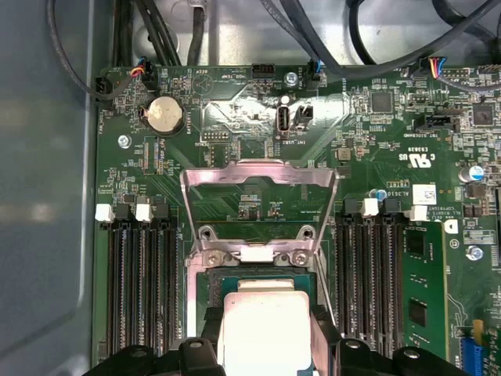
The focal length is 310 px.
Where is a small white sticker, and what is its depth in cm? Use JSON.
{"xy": [423, 192], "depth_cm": 17.3}
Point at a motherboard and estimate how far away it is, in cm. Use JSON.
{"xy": [405, 144], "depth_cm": 17.5}
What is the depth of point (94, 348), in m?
0.167
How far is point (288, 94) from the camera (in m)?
0.177
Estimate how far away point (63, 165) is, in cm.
14.9
